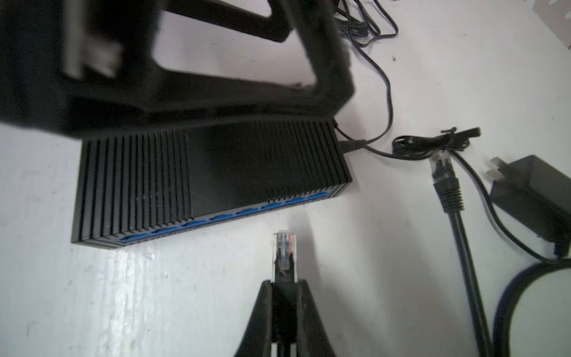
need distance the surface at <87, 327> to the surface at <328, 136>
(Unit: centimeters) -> 15.9 centimetres
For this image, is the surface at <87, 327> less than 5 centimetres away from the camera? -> No
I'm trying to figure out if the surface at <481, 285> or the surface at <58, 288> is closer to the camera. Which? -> The surface at <58, 288>
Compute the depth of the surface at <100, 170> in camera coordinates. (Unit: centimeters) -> 10.1 centimetres
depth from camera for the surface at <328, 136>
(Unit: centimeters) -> 12.6 centimetres
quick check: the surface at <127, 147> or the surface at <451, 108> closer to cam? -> The surface at <127, 147>
